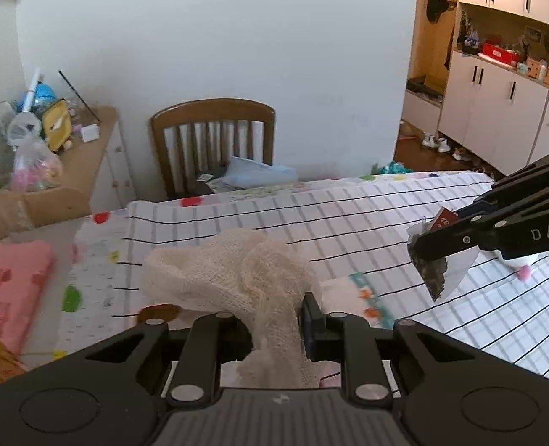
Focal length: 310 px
Compute the depth of the spot at <91, 333> in camera coordinates. I need it in mm. Digits only.
Answer: 363
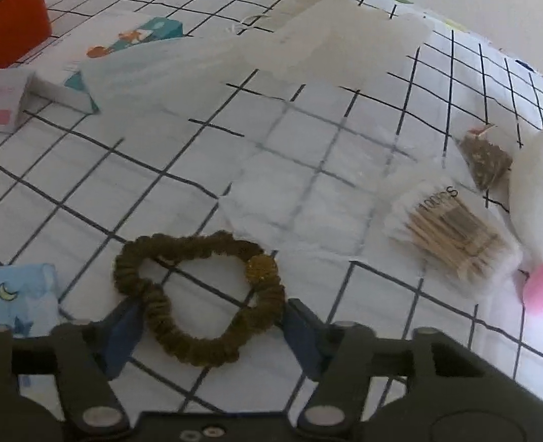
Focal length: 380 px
Compute the depth of the spot at <109, 267> in camera coordinates. I need it in mm. Digits only.
Answer: 168
